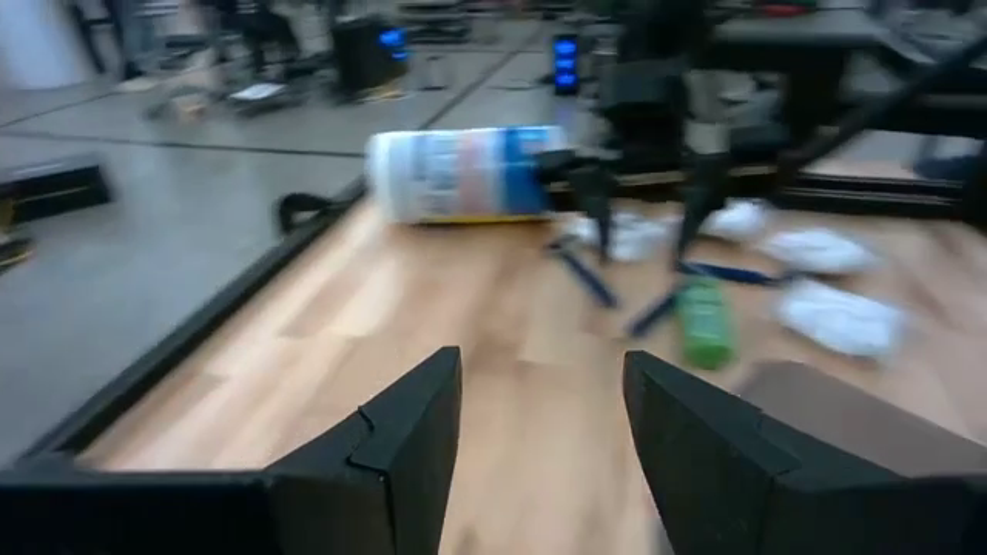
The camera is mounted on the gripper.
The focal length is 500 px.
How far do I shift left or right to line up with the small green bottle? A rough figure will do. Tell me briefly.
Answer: 6 inches right, roughly.
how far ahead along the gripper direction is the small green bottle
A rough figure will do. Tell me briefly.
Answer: 11 inches from the fingertips.
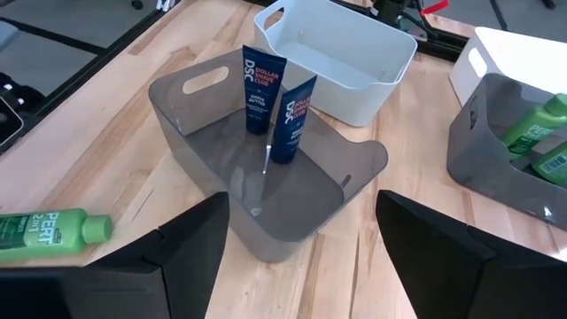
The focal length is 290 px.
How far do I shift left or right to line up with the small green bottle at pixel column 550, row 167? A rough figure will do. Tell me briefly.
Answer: 13 inches right, roughly.
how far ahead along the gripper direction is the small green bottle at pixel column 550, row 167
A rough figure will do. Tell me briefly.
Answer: 9 inches from the fingertips.
